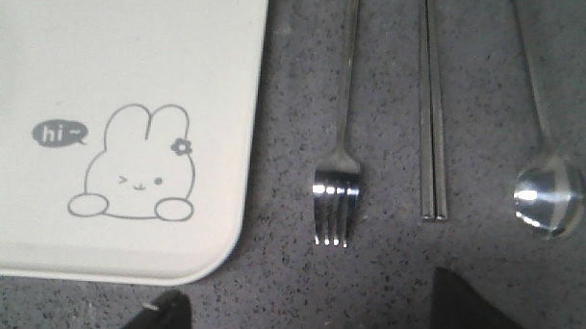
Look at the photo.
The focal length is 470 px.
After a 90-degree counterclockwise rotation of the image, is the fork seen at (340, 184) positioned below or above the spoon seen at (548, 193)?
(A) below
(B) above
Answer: A
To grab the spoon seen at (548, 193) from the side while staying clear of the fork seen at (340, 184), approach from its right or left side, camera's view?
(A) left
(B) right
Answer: B
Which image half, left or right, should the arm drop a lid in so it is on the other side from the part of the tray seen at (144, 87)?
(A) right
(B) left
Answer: A
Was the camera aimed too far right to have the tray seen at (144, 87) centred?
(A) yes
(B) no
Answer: A
